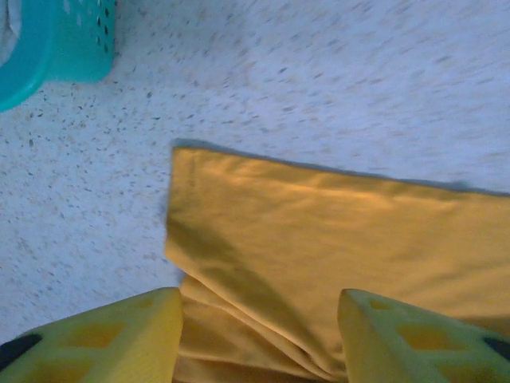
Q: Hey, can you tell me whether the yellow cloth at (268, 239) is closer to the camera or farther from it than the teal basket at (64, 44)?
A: farther
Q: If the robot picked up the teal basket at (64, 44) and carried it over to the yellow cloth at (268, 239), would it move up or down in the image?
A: down
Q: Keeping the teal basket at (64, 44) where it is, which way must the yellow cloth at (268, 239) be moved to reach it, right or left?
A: left
